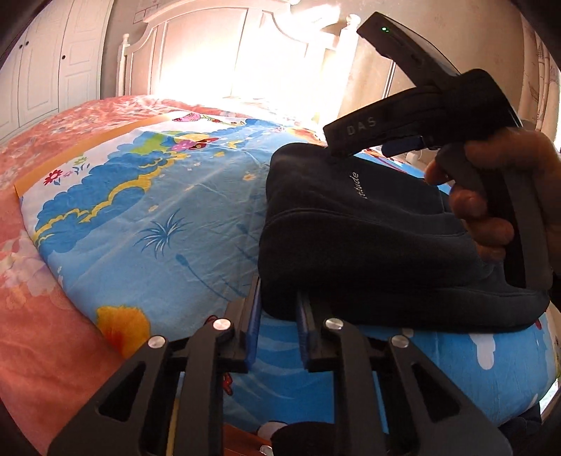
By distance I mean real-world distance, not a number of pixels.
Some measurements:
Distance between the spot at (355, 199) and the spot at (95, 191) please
30.0 cm
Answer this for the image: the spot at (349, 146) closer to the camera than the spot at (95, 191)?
yes
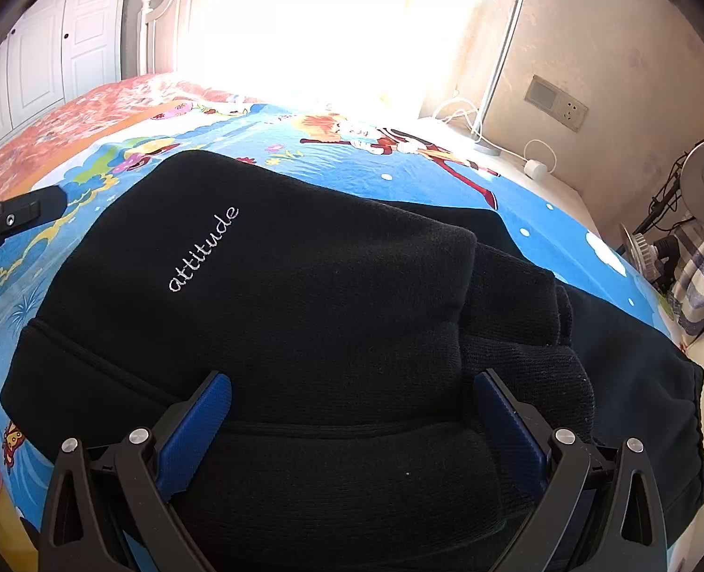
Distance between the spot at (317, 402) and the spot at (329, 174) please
23.5 cm
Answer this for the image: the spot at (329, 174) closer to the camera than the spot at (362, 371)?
no
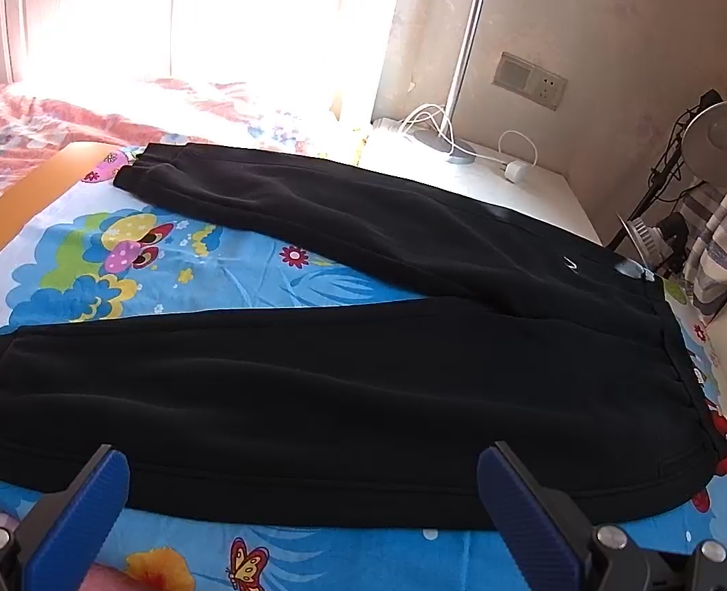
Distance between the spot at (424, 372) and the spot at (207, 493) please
21.0 cm
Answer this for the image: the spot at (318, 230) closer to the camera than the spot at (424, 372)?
no
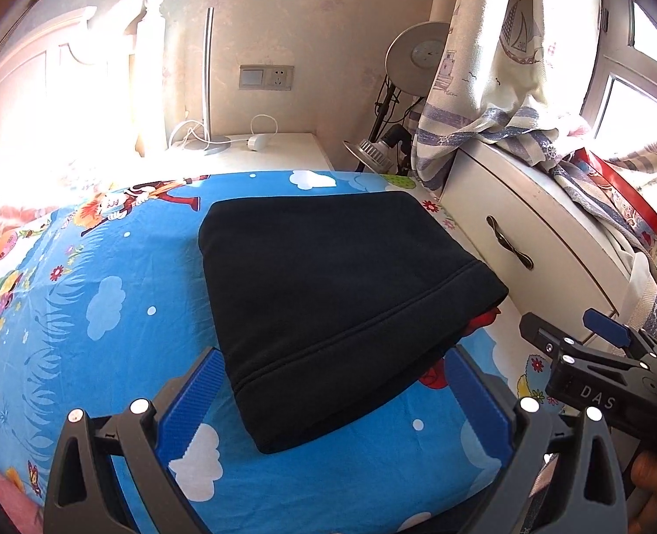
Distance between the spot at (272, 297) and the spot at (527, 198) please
38.3 cm
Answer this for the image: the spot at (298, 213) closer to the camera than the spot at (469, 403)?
no
